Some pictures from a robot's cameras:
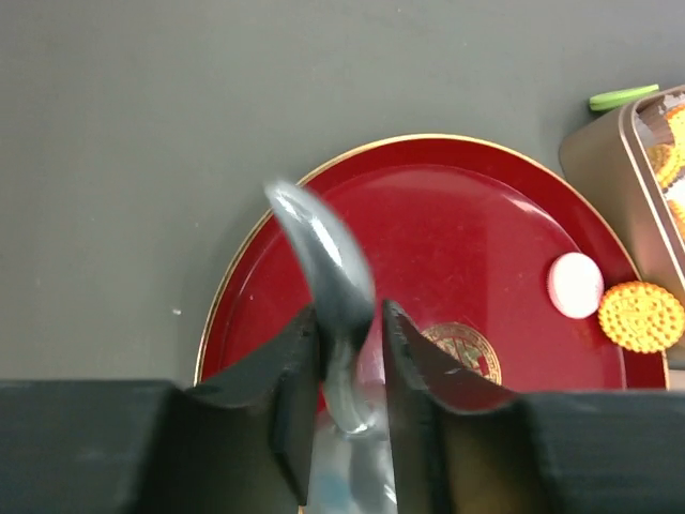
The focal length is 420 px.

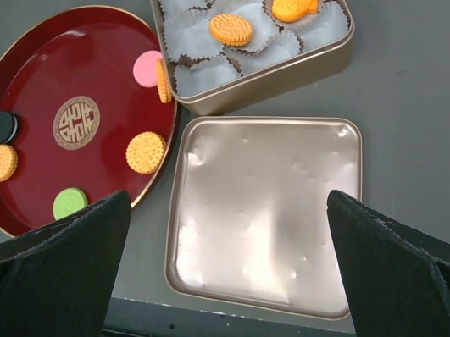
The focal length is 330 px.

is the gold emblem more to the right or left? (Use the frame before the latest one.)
right
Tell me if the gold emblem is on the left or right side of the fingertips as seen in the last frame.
left
